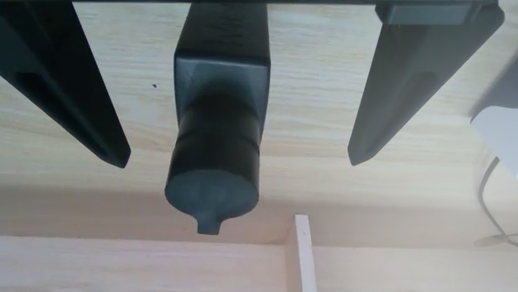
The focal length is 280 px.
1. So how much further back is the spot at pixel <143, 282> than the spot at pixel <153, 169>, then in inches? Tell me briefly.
Looks like 2.8 inches.
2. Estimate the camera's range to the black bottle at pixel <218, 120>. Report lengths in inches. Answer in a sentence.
It's roughly 4.1 inches from the lens.
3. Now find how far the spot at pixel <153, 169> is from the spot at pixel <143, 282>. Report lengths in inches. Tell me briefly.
Roughly 7.3 inches in a straight line.
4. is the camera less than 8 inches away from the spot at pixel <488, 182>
no
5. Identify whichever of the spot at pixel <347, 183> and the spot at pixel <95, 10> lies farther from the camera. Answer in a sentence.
The spot at pixel <347, 183> lies farther out.
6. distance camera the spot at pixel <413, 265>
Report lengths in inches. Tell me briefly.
Somewhere near 19.4 inches.
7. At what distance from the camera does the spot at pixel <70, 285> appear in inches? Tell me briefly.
Around 15.4 inches.
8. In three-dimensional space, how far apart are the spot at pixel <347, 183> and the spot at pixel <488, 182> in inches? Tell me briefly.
Roughly 7.8 inches.
